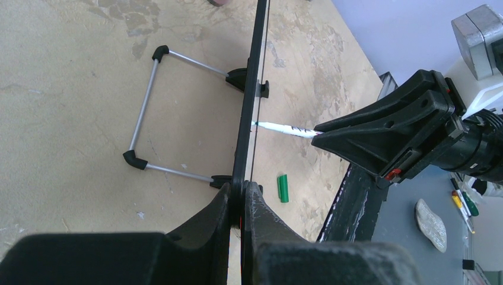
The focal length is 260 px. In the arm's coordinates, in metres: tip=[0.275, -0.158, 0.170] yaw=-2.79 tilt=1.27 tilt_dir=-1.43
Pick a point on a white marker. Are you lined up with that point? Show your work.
White marker: pixel (301, 133)
Going straight down, the gripper lands at: (161, 213)
Error right in the picture ≈ 0.114 m
Error up in the picture ≈ 0.086 m
Picture right, in the arm's axes = (cos(yaw), sin(yaw)) = (cos(-2.79), sin(-2.79)) = (-0.939, -0.344)
Picture up, in the arm's axes = (-sin(yaw), cos(yaw)) = (0.344, -0.939)
Move = error right · picture right + error up · picture up = 0.114 · (-0.939, -0.344) + 0.086 · (0.344, -0.939) = (-0.077, -0.120) m
New position = tip + move = (0.275, -0.158) + (-0.077, -0.120) = (0.198, -0.278) m
Length of the move = √((-0.077)² + (-0.120)²) = 0.143 m
Lined up (within 0.02 m)? 0.143 ≥ 0.02, so no
